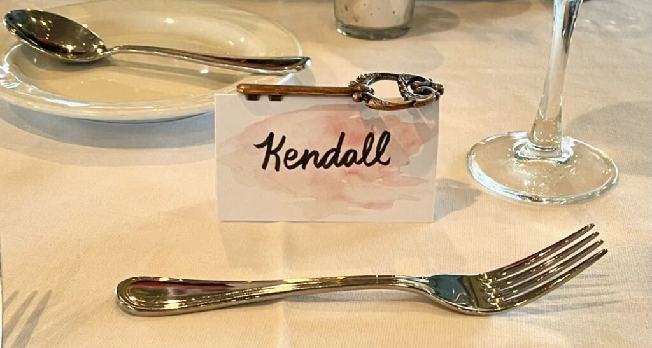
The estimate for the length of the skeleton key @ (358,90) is 8.3 cm.
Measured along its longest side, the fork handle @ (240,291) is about 11.6 cm.
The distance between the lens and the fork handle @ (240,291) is 43.6 cm.
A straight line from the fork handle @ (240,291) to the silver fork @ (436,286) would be 7.4 cm long.
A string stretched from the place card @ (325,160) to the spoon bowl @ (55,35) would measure 21.6 cm.
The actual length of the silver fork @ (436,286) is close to 18.4 cm.
